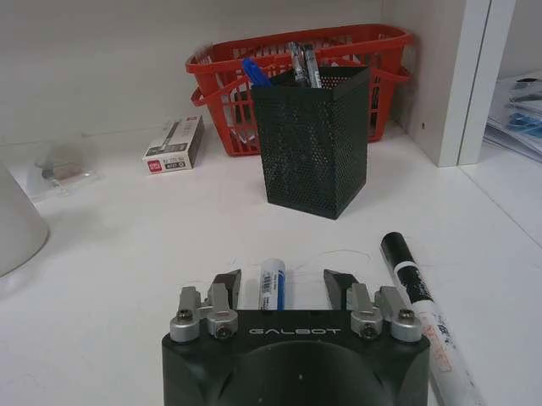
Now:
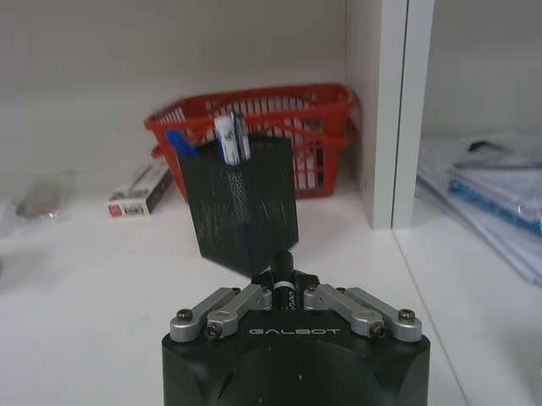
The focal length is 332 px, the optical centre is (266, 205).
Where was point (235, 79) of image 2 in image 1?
[265, 23]
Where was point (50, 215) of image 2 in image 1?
[85, 174]
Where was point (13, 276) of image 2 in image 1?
[65, 235]
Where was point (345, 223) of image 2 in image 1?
[406, 164]
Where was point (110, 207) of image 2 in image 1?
[149, 162]
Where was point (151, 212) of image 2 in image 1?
[193, 165]
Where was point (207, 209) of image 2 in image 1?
[283, 147]
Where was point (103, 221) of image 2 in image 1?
[144, 177]
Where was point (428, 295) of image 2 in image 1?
[520, 222]
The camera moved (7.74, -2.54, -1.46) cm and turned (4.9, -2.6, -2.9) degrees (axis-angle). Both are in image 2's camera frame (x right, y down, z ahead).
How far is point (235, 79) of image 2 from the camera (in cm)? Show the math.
Match in image 1: (265, 23)
Lens distortion: small
Without the rotation = (265, 23) rotated by (-4.9, 2.6, 2.9) degrees = (288, 59)
Parallax in x = 288 - 235 = 53 px
Pixels from centre = 288 - 266 = 22 px
Depth = (focal length × move right - pixels from centre × move ahead) / parallax = (332 × 7.74 - 22 × (-1.46)) / 53 = (2569.68 - (-32.12)) / 53 = 2601.8 / 53 = 49.1 cm
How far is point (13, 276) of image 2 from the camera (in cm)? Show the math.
Match in image 1: (65, 235)
Lens distortion: small
Without the rotation = (65, 235) rotated by (-4.9, 2.6, 2.9) degrees = (81, 253)
Parallax in x = 81 - 13 = 68 px
Pixels from centre = 81 - 266 = -185 px
Depth = (focal length × move right - pixels from centre × move ahead) / parallax = (332 × 7.74 - (-185) × (-1.46)) / 68 = (2569.68 - 270.1) / 68 = 2299.58 / 68 = 33.8 cm
